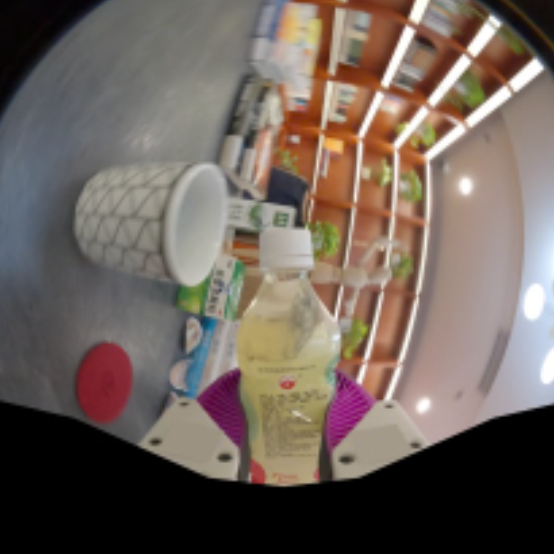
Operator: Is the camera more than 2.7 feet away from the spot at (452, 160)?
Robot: yes
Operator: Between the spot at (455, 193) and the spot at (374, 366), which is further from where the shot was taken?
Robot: spot at (374, 366)
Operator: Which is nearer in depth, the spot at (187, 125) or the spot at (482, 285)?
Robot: spot at (187, 125)
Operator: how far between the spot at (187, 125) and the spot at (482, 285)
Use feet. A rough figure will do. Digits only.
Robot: 7
